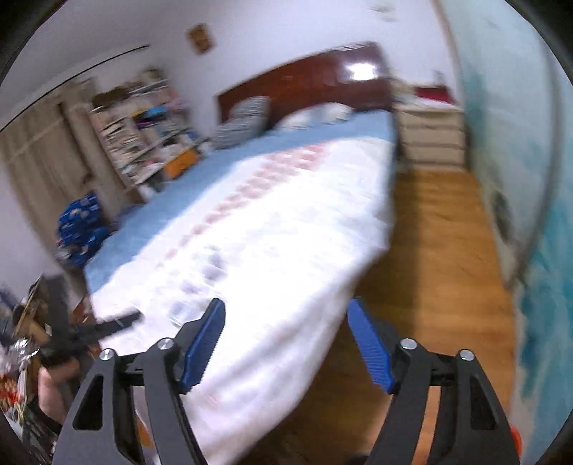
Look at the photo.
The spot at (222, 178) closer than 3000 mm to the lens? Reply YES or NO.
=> YES
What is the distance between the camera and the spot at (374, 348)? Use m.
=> I'd say 0.082 m.
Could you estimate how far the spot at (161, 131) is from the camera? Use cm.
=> I'd estimate 196.1 cm.
